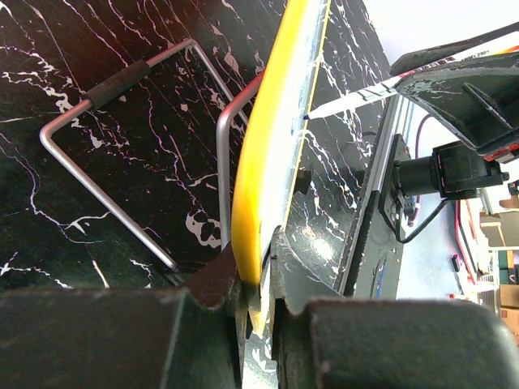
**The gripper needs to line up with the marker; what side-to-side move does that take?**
Approximately 0.141 metres right.

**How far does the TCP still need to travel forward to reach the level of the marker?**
0.101 metres in the pointing direction.

